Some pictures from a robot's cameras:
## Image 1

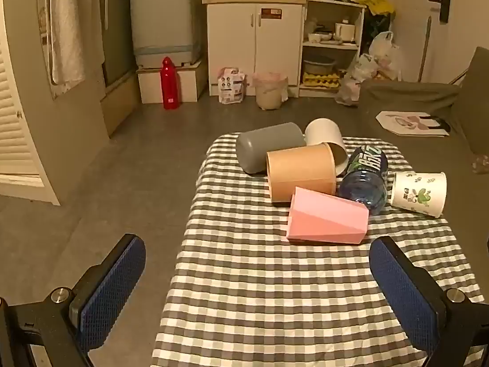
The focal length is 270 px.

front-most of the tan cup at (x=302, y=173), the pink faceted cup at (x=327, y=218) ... the pink faceted cup
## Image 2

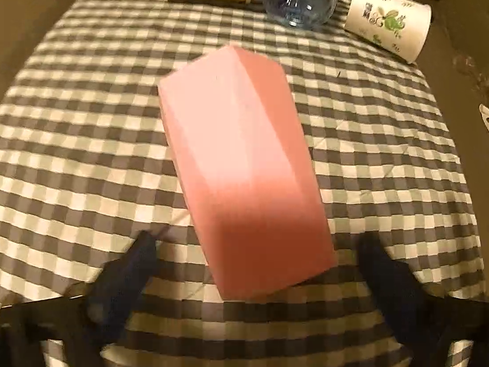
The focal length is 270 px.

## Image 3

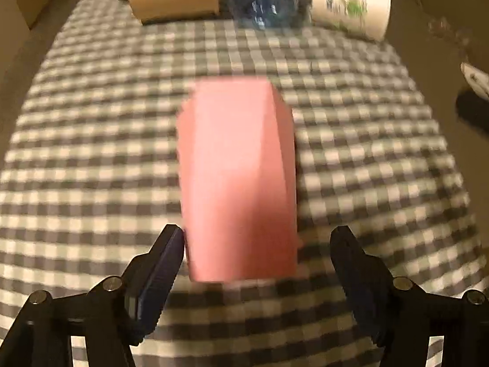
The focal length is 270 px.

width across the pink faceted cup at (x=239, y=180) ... 0.057 metres
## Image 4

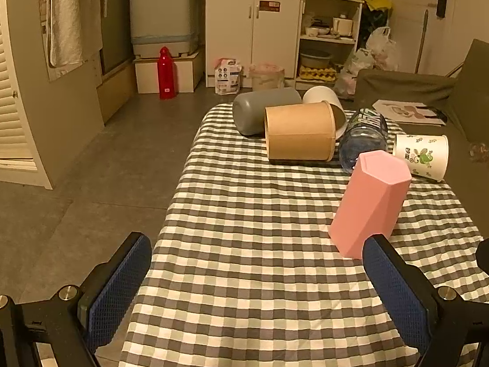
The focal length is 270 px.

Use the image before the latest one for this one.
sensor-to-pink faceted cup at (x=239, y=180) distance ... 0.123 metres
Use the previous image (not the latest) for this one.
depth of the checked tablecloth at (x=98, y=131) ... 0.181 metres
